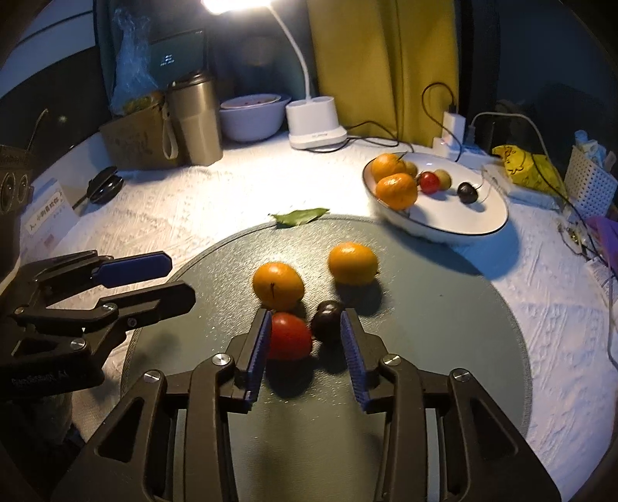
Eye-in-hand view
**What's the camera's distance to the spot at pixel (212, 248) in cm? Tell me briefly.**
In camera coordinates, the spot at pixel (212, 248) has a depth of 22.0cm.

**What's the camera's distance to the spot at pixel (155, 175) in cm? Tell me briefly.**
In camera coordinates, the spot at pixel (155, 175) has a depth of 37.0cm.

**What's the camera's distance to the spot at pixel (243, 112) in cm? Tell me briefly.**
In camera coordinates, the spot at pixel (243, 112) has a depth of 34.8cm.

**What's the camera's distance to the spot at pixel (285, 90) in cm? Tell me briefly.**
In camera coordinates, the spot at pixel (285, 90) has a depth of 40.1cm.

**What's the camera's distance to the spot at pixel (272, 257) in cm? Tell me briefly.**
In camera coordinates, the spot at pixel (272, 257) has a depth of 20.6cm.

